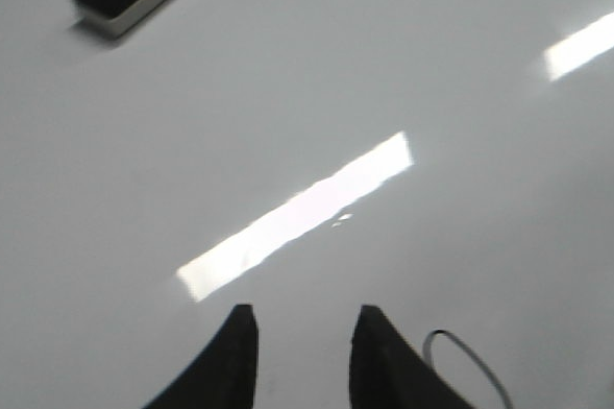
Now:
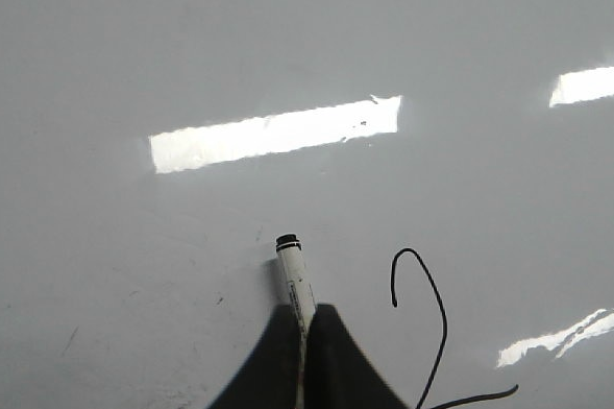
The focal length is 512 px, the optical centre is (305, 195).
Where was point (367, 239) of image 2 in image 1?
hidden
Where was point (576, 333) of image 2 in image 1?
out of view
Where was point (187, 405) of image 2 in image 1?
out of view
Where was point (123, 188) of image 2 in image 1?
[126, 390]
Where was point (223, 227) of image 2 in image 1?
hidden
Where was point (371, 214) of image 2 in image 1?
[390, 310]
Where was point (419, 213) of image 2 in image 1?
[439, 288]
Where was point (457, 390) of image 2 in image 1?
out of view
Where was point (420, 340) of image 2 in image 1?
out of view
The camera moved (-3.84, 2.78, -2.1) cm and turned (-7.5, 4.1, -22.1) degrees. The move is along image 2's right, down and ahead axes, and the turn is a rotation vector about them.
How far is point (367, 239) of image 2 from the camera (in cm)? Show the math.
Same point in image 1: hidden, so can't triangulate
Depth by eye ≈ 34.6 cm
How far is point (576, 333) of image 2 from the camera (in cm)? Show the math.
Same point in image 1: out of view, so can't triangulate
Depth by eye ≈ 35.9 cm
